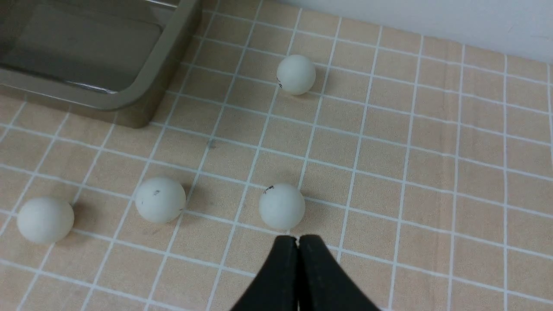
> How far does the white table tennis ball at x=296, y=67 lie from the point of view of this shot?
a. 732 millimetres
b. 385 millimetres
b. 385 millimetres
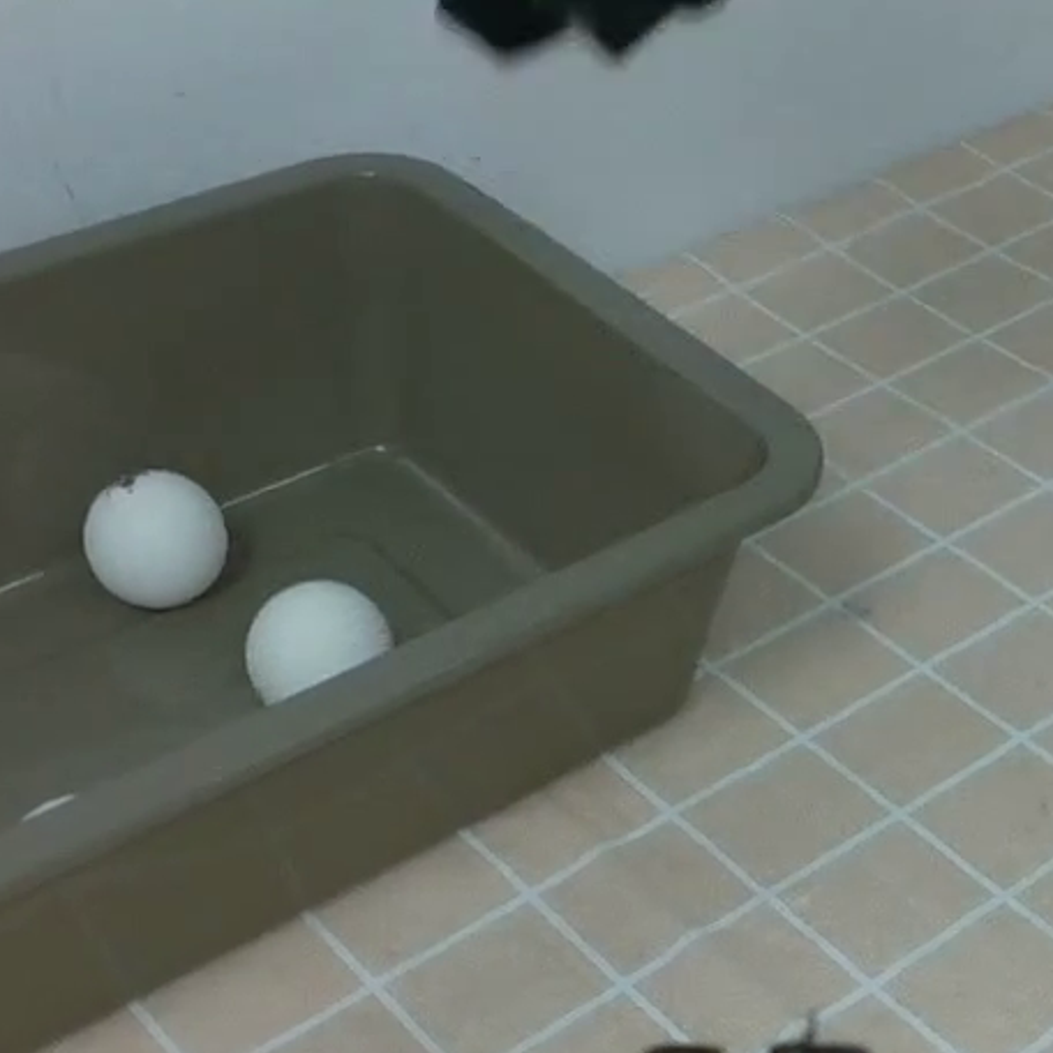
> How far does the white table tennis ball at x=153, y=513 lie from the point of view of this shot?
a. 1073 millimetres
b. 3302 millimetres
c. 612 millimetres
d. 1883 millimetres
c. 612 millimetres
